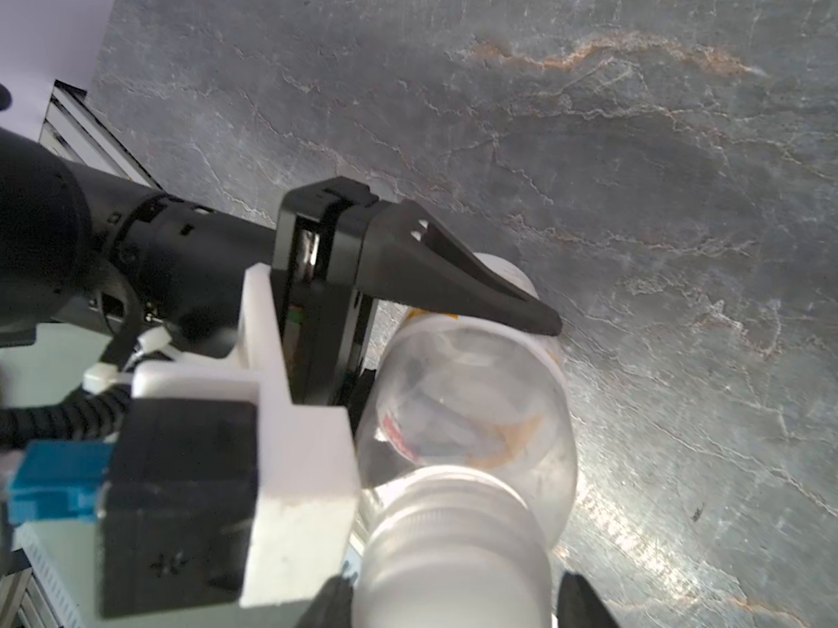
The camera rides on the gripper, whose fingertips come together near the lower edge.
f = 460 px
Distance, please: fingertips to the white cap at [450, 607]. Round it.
around 1 cm
